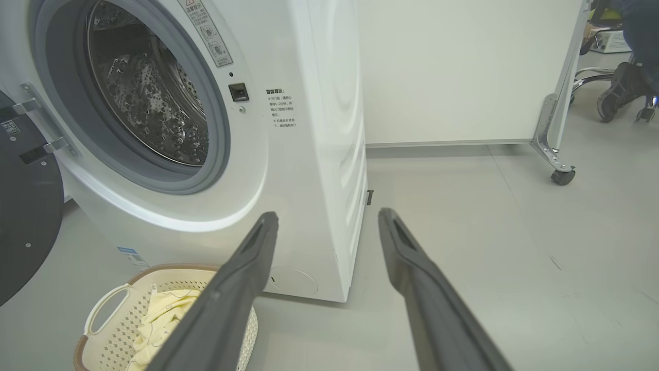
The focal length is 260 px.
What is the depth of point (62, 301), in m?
0.672
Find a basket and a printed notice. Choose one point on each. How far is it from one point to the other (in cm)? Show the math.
Basket: at (104, 349), depth ≈ 44.4 cm
Printed notice: at (280, 99), depth ≈ 29.4 cm
Gap in the image plane ≈ 53.0 cm
Depth gap = 44.4 - 29.4 = 15.0 cm
Total distance = √(gap in the image plane² + depth gap²) = √(53.0² + 15.0²) = 55.1 cm
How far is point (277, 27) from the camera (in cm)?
25.1
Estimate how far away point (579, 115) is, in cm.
108.8
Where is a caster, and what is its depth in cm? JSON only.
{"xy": [561, 176], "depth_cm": 74.3}
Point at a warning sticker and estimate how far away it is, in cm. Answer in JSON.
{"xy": [213, 43], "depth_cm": 28.8}
